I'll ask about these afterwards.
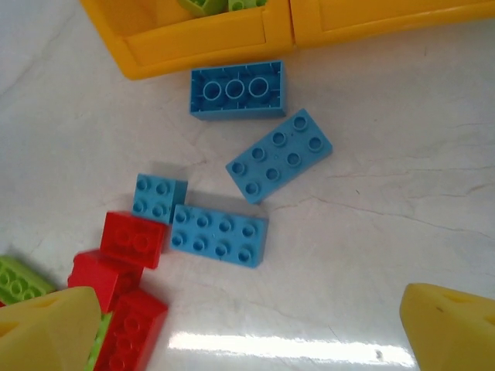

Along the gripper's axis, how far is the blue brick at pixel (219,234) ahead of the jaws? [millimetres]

about 100 mm

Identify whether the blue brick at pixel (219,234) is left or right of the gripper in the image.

left

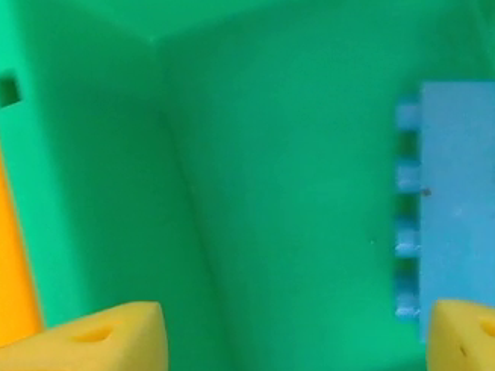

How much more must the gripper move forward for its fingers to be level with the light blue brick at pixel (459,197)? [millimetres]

about 50 mm

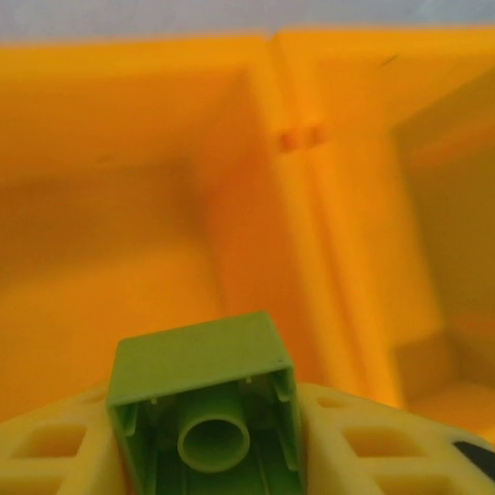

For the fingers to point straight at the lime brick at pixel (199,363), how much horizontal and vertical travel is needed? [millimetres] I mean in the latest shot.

3 mm left / 23 mm up

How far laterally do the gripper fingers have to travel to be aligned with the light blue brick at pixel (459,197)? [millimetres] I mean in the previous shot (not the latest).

40 mm right

